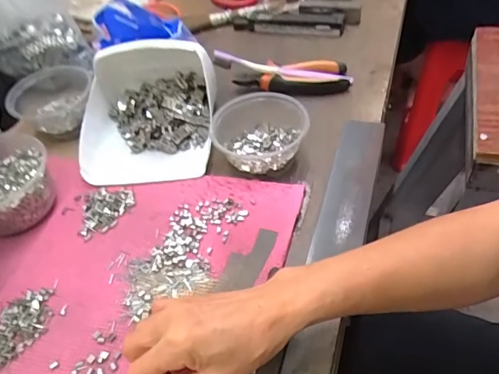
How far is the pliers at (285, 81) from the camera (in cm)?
57.2
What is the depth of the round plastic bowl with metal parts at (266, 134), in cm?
49.1
